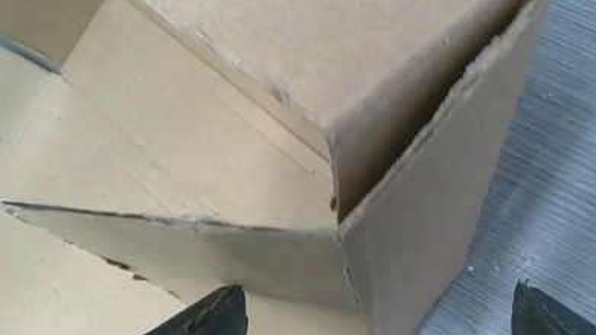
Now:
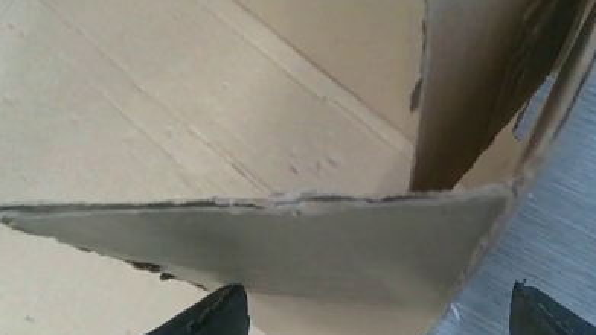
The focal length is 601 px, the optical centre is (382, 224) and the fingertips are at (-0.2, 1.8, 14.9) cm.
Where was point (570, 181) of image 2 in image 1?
[531, 256]
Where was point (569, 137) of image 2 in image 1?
[531, 215]
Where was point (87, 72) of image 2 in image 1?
[113, 151]
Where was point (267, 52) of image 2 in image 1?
[263, 131]
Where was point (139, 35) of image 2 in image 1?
[156, 119]
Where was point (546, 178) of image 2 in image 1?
[510, 252]
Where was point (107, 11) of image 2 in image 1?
[129, 98]
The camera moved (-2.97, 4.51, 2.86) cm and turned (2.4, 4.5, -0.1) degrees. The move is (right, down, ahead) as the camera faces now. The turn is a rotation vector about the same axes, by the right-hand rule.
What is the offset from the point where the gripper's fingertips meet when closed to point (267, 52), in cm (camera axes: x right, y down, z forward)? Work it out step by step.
In image 1: (263, 131)
Lens distortion: small
With the camera's turn undone = (263, 131) rotated by (-2.4, -4.5, 0.1) degrees = (214, 155)
Disparity in y = 155 − 52 = 103 px
Pixels from centre = 155 − 224 = -69 px
Depth = (focal length × move down − pixels from centre × move ahead) / disparity = (601 × 4.51 − (-69) × 2.86) / 103 = (2710.51 − (-197.34)) / 103 = 2907.85 / 103 = 28.2 cm
Right of the camera = (x − centre x) × depth / focal length = (267 − 382) × 28.2 / 601 = -5.4 cm
Down from the camera = (y − centre y) × depth / focal length = (52 − 224) × 28.2 / 601 = -8.1 cm
From the fingertips = (right, down, depth) − fingertips = (-5.4, -8.1, 28.2) − (-0.2, 1.8, 14.9) = (-5.2, -9.9, 13.3) cm
Between the fingers? no
